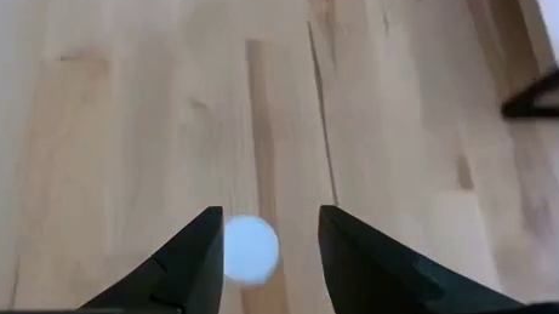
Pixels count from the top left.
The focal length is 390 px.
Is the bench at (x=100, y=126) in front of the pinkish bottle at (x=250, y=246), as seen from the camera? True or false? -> false
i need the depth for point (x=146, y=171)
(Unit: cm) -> 22.3
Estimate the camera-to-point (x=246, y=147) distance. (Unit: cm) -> 23.7
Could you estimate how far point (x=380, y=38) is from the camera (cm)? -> 27.8
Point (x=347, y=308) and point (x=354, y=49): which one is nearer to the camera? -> point (x=347, y=308)
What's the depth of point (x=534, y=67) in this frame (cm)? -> 28.4
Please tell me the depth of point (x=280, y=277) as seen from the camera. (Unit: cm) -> 21.4
